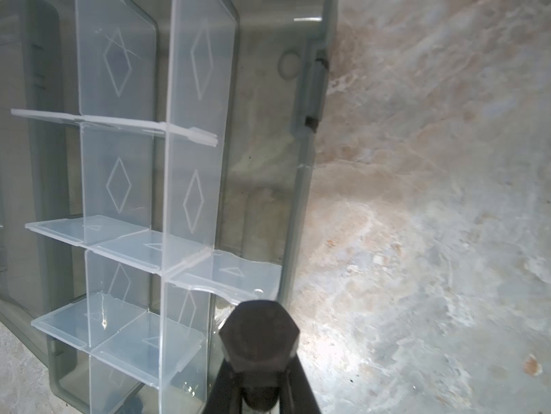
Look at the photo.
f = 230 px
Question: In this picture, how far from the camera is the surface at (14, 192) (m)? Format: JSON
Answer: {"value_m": 0.251}

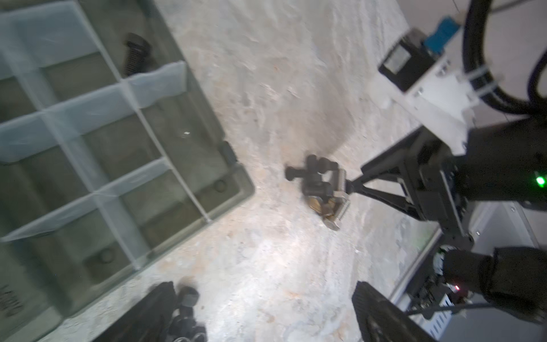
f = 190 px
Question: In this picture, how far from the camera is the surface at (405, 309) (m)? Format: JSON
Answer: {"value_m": 0.342}

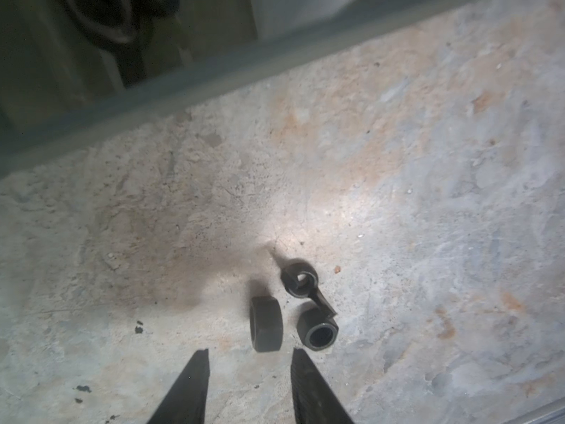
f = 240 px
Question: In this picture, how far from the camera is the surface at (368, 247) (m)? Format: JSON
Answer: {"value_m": 0.121}

